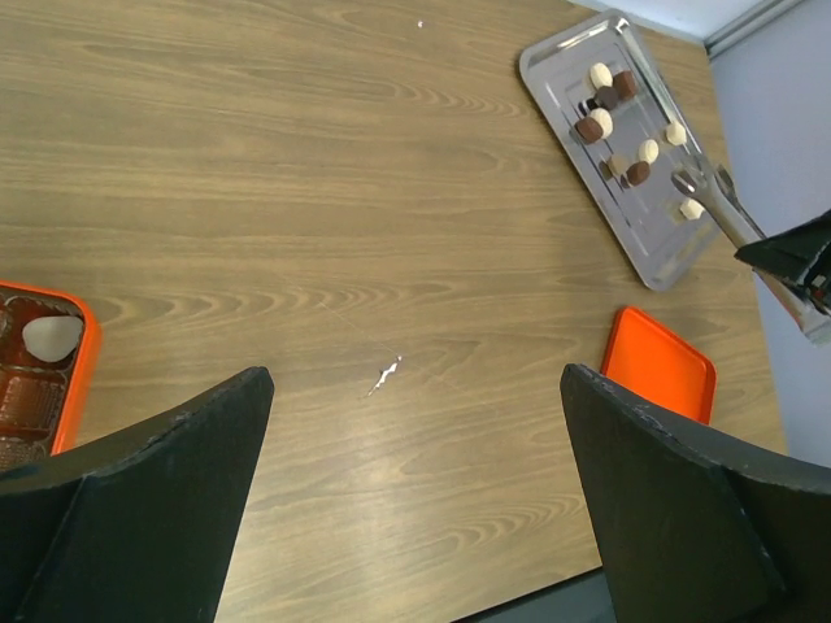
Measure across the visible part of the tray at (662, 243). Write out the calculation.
Actual size ≈ 35.3 cm
Edges: (565, 32), (698, 255)
Size in pixels = √((698 - 565)² + (255 - 32)²) = 260 px
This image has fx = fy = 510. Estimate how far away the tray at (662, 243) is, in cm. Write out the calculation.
Distance from the camera = focal length · actual size / size in pixels = 510 · 35.3 / 260 = 69.2 cm
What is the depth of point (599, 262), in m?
0.62
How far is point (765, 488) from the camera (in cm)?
6.1
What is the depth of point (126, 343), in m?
0.38
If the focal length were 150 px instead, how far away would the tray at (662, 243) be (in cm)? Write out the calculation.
Distance from the camera = focal length · actual size / size in pixels = 150 · 35.3 / 260 = 20.4 cm
